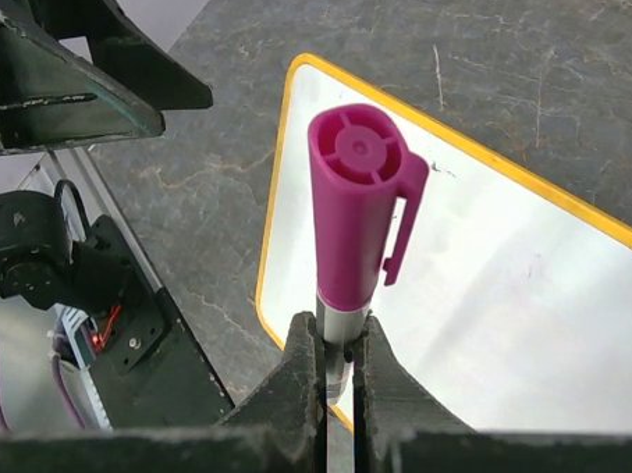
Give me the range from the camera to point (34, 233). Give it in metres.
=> Somewhere near 0.462 m.
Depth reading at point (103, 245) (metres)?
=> Maybe 0.583 m.
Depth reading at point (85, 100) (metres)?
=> It's roughly 0.289 m from the lens.
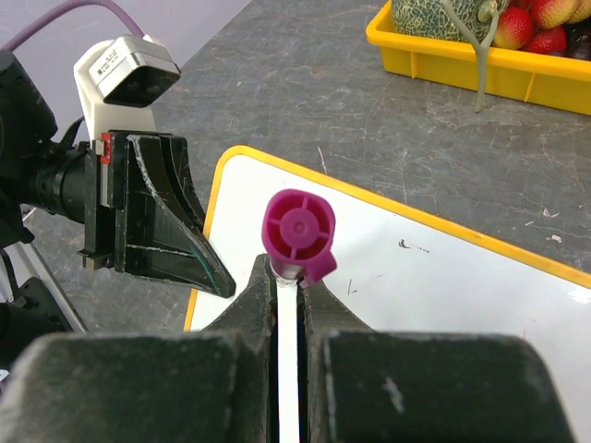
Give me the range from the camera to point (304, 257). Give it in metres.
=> Somewhere near 0.072 m.
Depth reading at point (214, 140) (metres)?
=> Maybe 0.502 m.
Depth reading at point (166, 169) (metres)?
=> It's roughly 0.261 m from the lens.
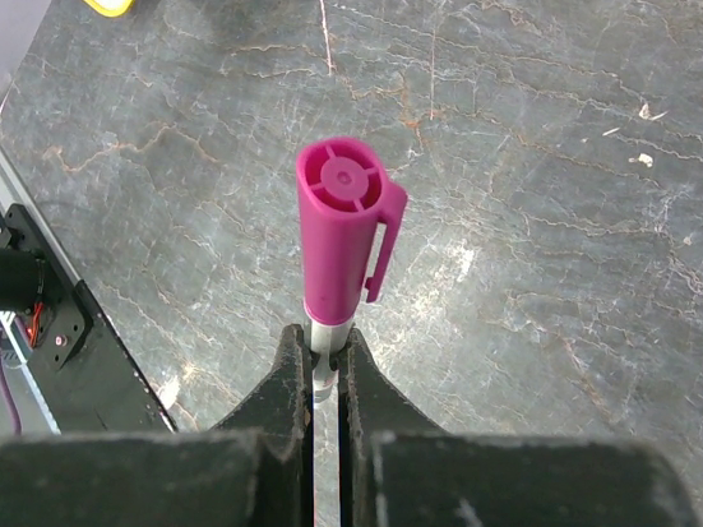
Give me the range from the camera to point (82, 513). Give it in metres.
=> Somewhere near 0.029 m.
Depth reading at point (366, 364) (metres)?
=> Maybe 0.118 m.
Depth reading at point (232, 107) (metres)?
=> It's roughly 0.404 m from the lens.
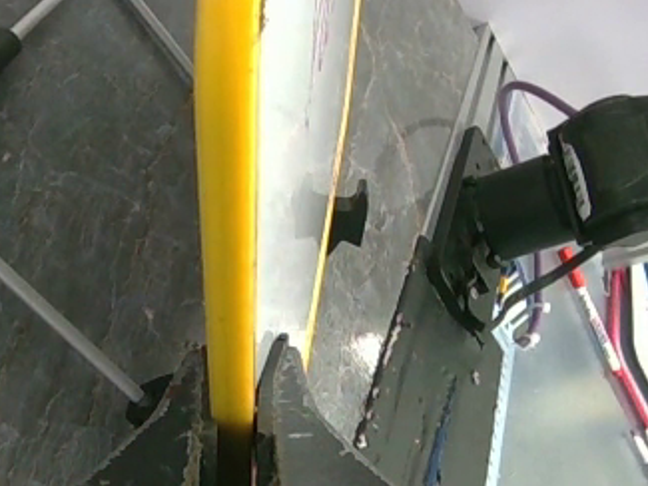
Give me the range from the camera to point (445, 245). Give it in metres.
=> Somewhere near 0.502 m.
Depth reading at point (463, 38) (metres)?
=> Maybe 0.726 m.
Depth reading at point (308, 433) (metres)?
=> It's roughly 0.100 m from the lens.
